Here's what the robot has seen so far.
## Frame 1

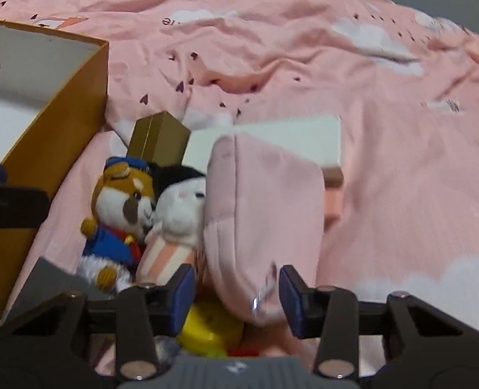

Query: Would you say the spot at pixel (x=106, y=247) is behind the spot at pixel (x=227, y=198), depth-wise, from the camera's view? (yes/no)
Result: Yes.
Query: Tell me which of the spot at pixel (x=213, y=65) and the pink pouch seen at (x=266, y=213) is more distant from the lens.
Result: The spot at pixel (x=213, y=65), I'd say.
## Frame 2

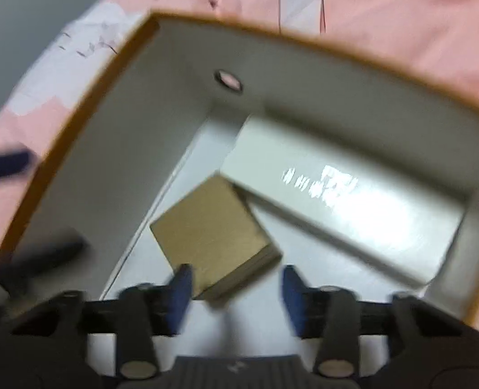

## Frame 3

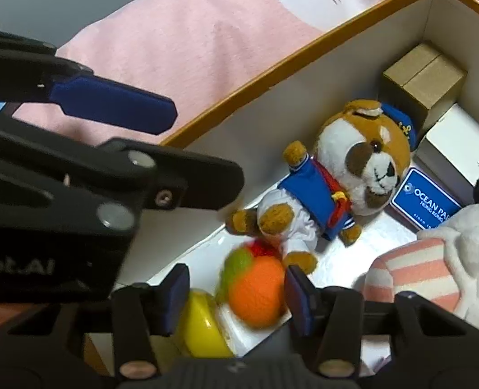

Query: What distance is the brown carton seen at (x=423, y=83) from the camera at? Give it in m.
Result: It's about 0.193 m away.
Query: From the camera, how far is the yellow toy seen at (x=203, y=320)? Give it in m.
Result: Close to 0.174 m.
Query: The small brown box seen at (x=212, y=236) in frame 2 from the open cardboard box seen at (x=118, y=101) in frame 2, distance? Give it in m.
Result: Roughly 0.099 m.
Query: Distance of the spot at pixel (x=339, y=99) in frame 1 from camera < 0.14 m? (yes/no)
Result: No.
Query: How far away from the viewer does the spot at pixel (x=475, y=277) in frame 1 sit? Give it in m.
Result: 0.155 m, roughly.
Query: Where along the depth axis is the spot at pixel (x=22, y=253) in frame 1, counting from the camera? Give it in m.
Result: Its depth is about 0.245 m.
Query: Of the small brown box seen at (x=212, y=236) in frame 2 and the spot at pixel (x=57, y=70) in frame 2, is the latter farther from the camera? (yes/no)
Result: Yes.
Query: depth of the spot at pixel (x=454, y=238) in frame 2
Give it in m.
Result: I'd estimate 0.168 m.
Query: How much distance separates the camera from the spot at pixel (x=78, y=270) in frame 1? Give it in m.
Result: It's roughly 0.250 m from the lens.
